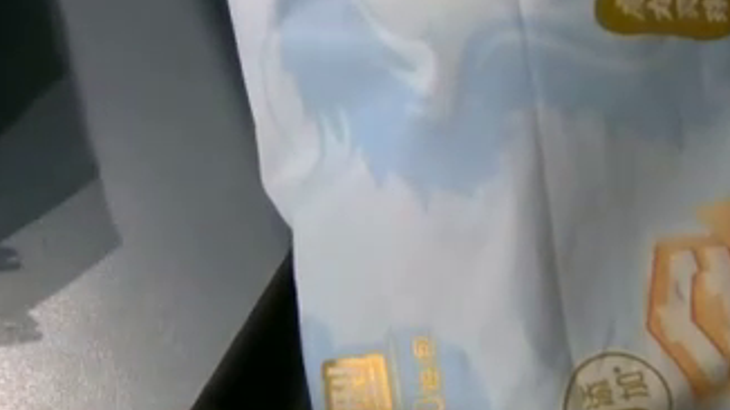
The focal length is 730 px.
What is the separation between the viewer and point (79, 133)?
18.9 cm

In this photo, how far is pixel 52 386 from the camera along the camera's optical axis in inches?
6.80

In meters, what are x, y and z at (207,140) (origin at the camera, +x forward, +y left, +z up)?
(0.191, 0.038, 0.016)

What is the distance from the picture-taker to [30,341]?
0.572 feet

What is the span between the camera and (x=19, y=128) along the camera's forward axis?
0.188 m

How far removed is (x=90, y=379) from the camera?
174mm

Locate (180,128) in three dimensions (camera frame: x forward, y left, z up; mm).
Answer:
(192, 44, 19)

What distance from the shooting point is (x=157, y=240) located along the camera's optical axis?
0.184 meters

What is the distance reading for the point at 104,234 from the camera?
18.3cm

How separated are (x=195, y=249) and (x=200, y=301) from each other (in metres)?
0.012

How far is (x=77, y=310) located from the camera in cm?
17.8

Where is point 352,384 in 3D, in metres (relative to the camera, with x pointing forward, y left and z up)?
(0.081, 0.001, -0.020)

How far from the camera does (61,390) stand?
17.3 cm
